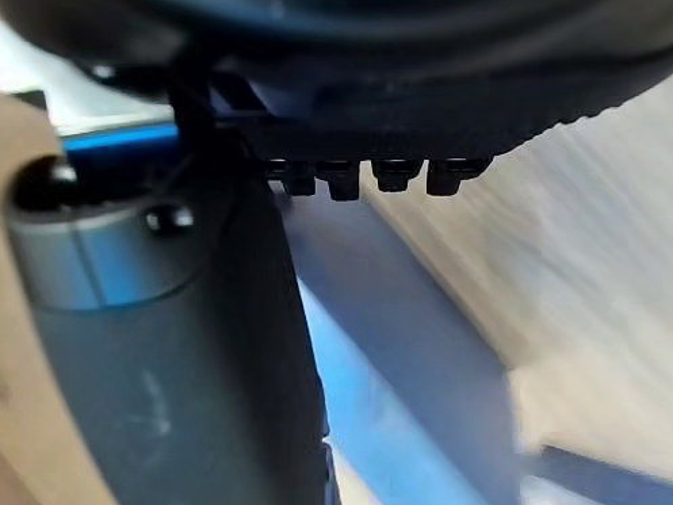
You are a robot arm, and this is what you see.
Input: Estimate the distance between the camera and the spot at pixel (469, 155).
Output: 7.2 centimetres.
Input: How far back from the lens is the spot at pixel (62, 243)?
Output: 4.2 centimetres.
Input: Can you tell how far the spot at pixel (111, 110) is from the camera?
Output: 5.1 centimetres.
